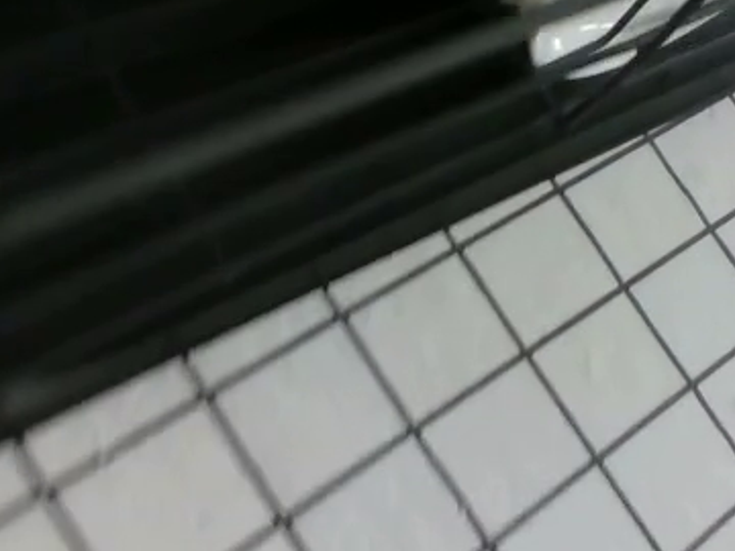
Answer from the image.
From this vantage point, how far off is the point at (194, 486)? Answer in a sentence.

The camera is 0.336 m from the point at (194, 486).

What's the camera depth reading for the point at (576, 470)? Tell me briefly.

0.377 m, roughly.

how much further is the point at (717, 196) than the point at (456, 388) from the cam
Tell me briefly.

Approximately 0.063 m.

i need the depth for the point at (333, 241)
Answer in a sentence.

I'd say 0.361 m.

